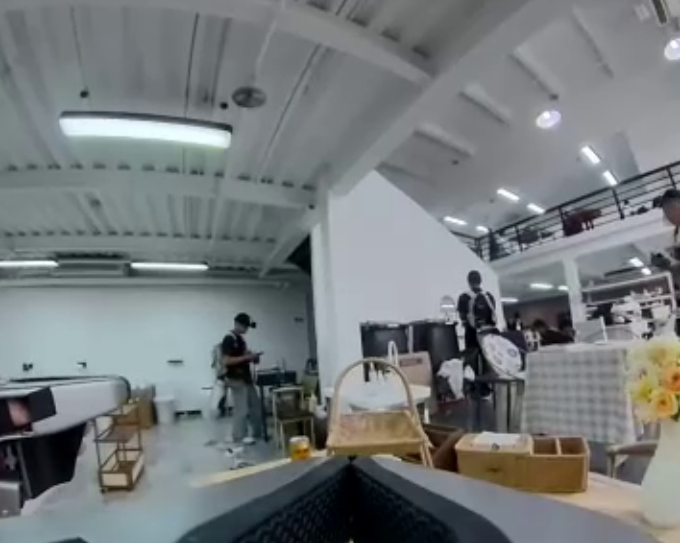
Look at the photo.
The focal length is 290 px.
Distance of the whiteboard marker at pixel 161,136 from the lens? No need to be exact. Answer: No whiteboard marker in view, so I can't say.
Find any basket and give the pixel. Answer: 373,419
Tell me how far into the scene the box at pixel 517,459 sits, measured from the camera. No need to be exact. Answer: 0.5 meters
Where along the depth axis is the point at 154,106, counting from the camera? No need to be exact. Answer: 1.9 meters
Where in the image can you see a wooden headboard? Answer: I can't spot any wooden headboard.
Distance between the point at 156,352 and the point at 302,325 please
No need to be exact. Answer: 2.6 meters
